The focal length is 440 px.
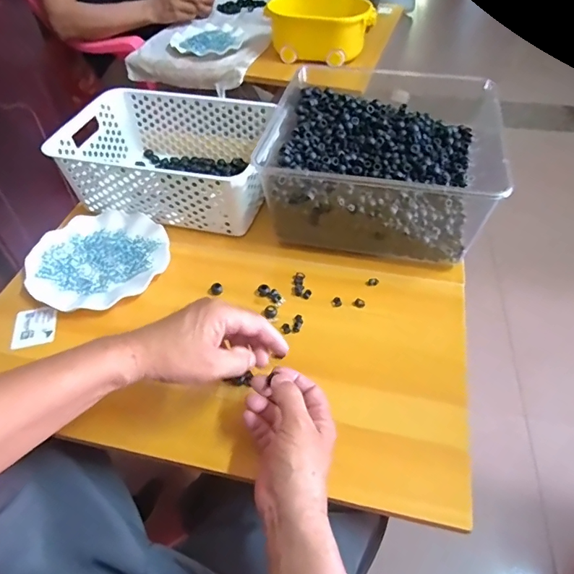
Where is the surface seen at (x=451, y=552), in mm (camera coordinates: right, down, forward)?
(309, 500, 829)

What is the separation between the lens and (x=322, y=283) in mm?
582

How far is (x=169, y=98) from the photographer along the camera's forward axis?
721 mm

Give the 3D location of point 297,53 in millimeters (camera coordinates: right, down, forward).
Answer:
(24, -540, 1024)

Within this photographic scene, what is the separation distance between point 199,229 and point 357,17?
2.175 ft

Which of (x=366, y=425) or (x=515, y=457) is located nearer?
(x=366, y=425)

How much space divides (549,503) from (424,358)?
766 mm

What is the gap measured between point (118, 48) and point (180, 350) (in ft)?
3.770

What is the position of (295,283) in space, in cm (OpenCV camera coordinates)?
(1.1, -0.5, 58.5)

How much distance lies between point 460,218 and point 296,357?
303 millimetres

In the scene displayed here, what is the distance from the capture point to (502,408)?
924 millimetres

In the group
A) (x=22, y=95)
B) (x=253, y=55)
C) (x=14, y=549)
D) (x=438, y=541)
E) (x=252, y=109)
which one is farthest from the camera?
(x=253, y=55)

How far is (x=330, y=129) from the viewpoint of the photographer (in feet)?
2.193

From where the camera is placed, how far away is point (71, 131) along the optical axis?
0.665 metres

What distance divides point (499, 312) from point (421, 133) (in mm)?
583

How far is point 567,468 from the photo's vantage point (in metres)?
1.019

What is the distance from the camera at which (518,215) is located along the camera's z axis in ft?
4.739

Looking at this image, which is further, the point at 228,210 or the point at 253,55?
the point at 253,55

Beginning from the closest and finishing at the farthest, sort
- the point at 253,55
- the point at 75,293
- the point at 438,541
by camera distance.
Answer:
the point at 75,293
the point at 438,541
the point at 253,55

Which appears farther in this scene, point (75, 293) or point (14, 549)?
point (75, 293)

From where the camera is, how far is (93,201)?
66.4 cm

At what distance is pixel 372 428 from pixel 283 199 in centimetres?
29.6

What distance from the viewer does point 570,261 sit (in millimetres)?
1332
